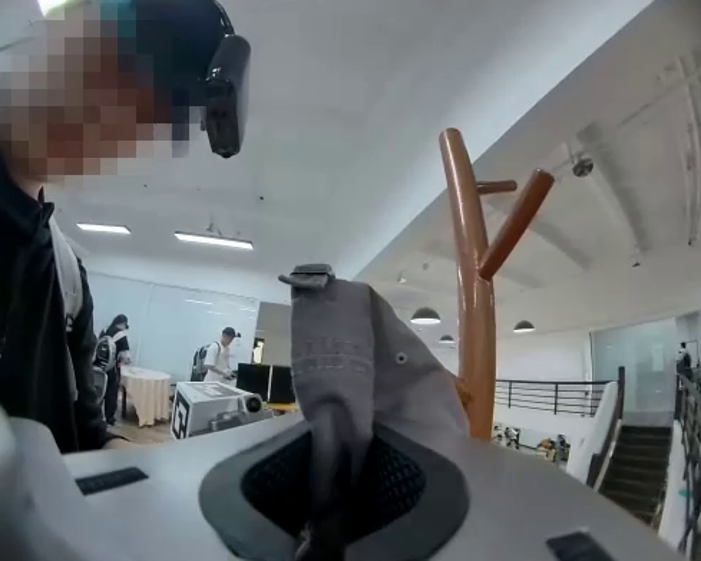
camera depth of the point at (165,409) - 2.51 m
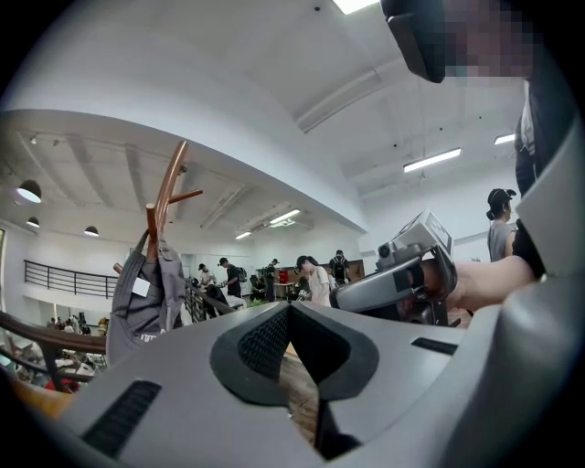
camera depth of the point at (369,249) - 3.39 m
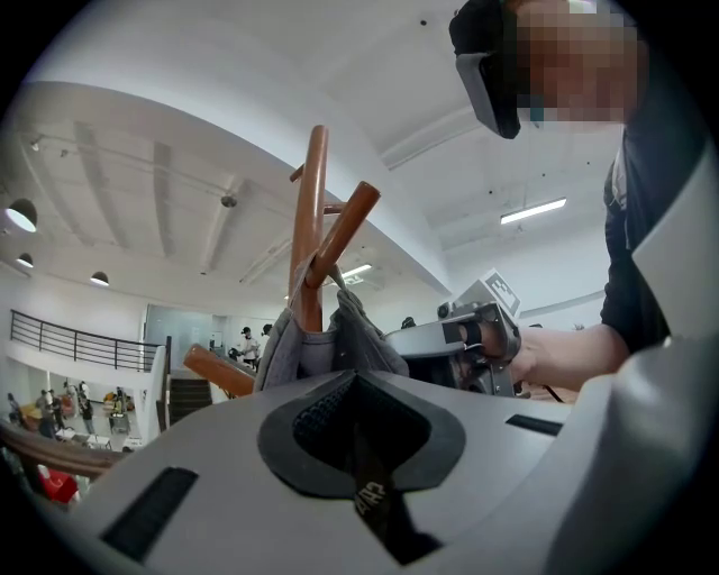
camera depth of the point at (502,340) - 0.13 m
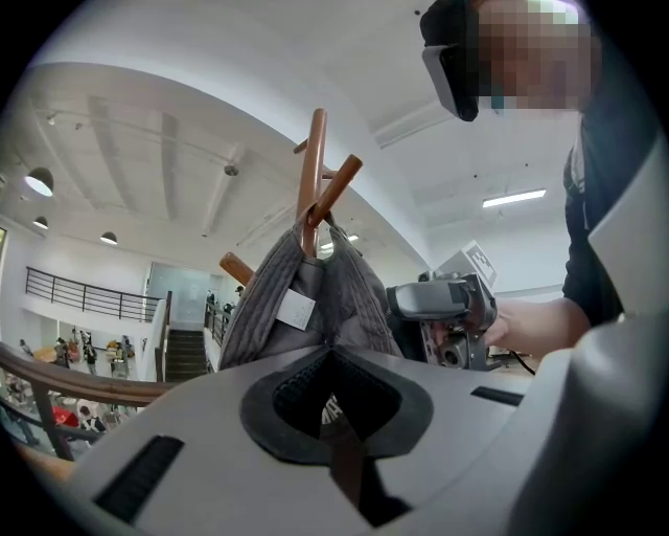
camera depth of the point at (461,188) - 2.35 m
